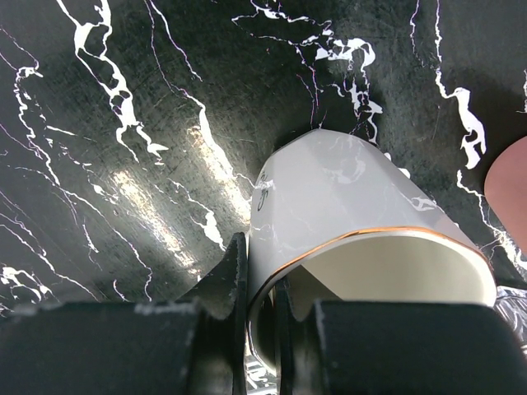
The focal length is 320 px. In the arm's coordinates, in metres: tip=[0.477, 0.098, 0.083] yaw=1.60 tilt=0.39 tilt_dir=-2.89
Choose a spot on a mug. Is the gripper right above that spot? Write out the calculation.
Mug: pixel (338, 213)
Going straight down, the gripper lands at: (273, 179)
Gap right in the picture ~ 0.027 m
Gap up in the picture ~ 0.038 m (measured parallel to the ground, though from here the point appears below the landing spot)
Picture right, in the arm's axes = (cos(yaw), sin(yaw)) = (cos(1.60), sin(1.60)) = (-0.029, 1.000)
Picture up, in the arm's axes = (-sin(yaw), cos(yaw)) = (-1.000, -0.029)
Move = gap right * picture right + gap up * picture up = 0.027 * (-0.029, 1.000) + 0.038 * (-1.000, -0.029) = (-0.039, 0.026) m
Goal = tip + move = (0.477, 0.098) + (-0.039, 0.026) = (0.438, 0.124) m
Distance to move = sqrt((-0.039)**2 + 0.026**2) = 0.047 m
Lined up (within 0.02 m)? 0.047 >= 0.02, so no
